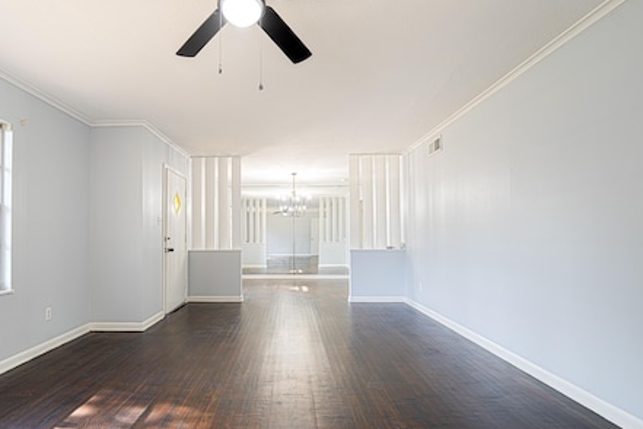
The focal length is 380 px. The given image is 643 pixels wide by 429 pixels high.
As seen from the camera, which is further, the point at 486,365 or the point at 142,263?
the point at 142,263

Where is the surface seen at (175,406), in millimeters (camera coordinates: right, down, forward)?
(-1065, 1394, 2650)

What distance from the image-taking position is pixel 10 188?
3.31 metres

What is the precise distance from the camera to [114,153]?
468 centimetres

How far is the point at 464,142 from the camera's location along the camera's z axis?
4763 millimetres

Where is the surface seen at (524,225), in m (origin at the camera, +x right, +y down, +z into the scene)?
(1.78, 0.10, 3.60)

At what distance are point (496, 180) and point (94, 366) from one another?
432 centimetres

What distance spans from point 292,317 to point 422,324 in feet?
6.05

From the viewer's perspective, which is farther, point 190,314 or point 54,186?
point 190,314

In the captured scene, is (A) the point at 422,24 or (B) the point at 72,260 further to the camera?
(B) the point at 72,260

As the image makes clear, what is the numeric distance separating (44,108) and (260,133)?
264cm

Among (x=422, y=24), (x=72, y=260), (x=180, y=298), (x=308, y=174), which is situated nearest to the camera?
(x=422, y=24)

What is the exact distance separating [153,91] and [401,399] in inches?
142

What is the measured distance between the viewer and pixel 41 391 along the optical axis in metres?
2.78

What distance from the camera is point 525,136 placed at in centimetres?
358

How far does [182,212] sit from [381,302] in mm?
3868

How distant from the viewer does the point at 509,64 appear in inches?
139

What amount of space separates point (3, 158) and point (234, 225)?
13.4ft

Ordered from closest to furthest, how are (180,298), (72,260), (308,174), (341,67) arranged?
(341,67) < (72,260) < (180,298) < (308,174)

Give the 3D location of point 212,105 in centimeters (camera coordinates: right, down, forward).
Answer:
(-125, -123, 427)

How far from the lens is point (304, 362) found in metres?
3.69

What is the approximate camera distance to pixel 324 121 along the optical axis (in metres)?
4.96

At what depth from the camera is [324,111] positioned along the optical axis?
454 centimetres
